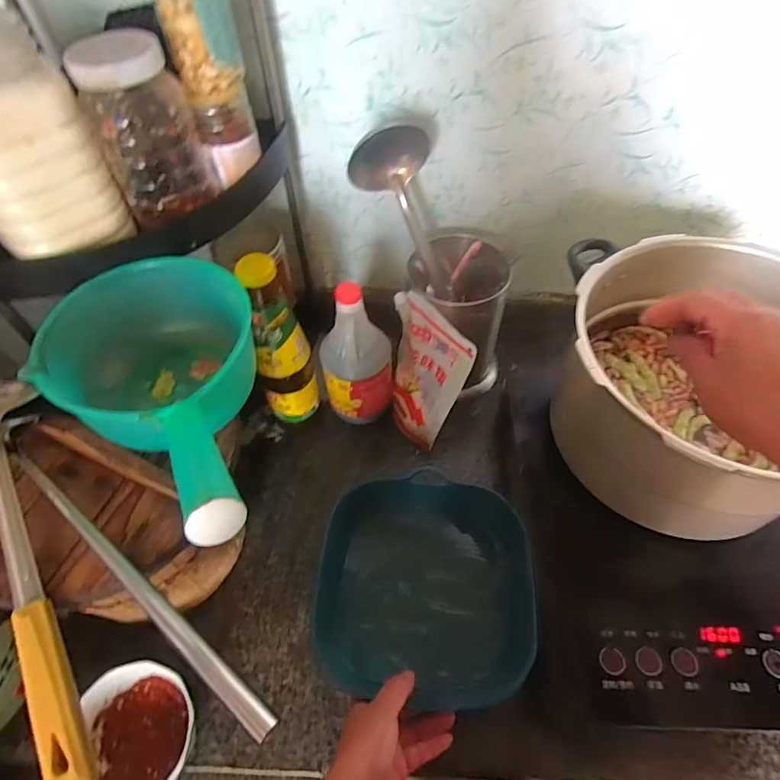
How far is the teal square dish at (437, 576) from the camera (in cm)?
51.4
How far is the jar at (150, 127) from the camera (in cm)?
43.8
